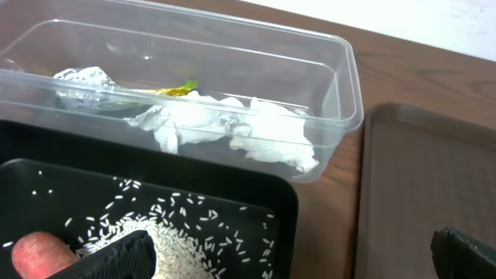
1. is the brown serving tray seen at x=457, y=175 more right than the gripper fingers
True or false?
true
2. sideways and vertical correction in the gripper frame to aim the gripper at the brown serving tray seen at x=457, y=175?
19.6 centimetres right, 11.5 centimetres down
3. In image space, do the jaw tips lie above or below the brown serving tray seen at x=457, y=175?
below
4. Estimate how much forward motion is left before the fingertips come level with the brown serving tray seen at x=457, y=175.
roughly 22.1 centimetres
